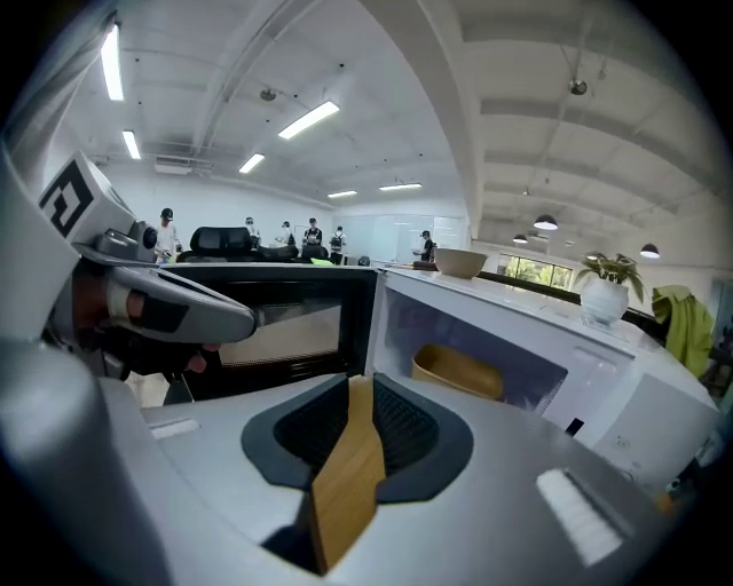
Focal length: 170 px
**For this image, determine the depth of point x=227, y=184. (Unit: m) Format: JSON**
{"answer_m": 3.5}

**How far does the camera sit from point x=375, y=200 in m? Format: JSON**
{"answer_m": 5.5}

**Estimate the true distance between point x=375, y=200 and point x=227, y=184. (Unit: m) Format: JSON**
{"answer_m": 4.5}

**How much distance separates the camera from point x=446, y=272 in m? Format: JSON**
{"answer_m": 0.3}

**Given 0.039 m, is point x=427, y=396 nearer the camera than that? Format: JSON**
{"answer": false}

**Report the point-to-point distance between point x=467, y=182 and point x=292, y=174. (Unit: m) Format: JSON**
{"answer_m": 5.0}

